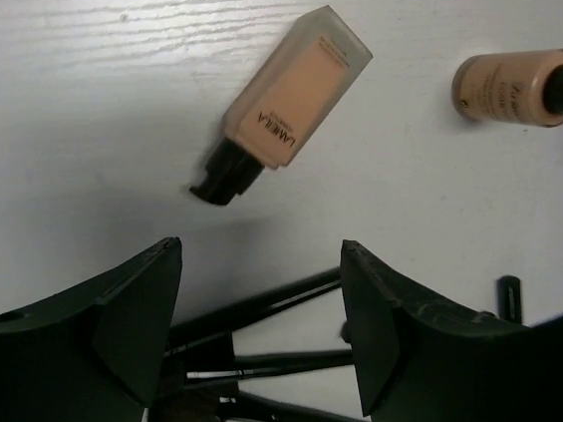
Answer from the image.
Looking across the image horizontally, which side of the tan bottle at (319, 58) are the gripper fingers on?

left

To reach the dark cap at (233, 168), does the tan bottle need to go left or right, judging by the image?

left

